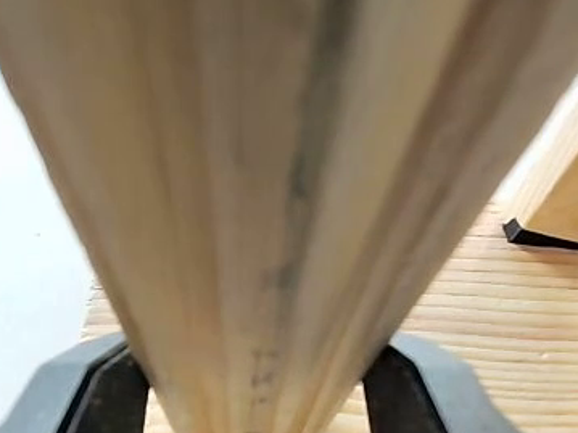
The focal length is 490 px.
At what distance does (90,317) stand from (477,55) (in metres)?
0.12

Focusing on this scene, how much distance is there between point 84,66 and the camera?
4.5 cm

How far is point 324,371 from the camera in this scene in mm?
78

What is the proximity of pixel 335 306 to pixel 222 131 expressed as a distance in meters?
0.03

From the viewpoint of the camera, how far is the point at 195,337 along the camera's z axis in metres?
0.07

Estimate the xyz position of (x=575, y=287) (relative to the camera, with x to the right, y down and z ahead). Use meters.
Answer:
(0.111, 0.028, 0.191)

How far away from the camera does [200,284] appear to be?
0.06 metres

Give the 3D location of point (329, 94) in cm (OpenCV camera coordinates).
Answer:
(0.3, -1.0, 4.6)

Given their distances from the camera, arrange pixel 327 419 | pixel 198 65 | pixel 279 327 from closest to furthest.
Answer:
pixel 198 65 → pixel 279 327 → pixel 327 419

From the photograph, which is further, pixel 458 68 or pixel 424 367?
pixel 424 367

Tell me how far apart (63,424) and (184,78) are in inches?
1.85

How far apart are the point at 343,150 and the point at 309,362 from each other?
0.127 ft

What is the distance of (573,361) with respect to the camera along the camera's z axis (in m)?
0.16

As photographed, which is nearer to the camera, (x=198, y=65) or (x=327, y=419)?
(x=198, y=65)

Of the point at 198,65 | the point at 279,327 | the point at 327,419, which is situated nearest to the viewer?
the point at 198,65

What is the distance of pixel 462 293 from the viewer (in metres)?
0.18

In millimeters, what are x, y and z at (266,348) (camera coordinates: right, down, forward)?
(-3, 19, 69)

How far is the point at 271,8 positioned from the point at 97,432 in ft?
0.19

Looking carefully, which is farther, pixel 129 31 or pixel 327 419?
pixel 327 419

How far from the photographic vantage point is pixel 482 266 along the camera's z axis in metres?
0.19

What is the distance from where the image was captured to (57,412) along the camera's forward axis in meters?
0.06

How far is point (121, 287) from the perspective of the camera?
0.07 metres
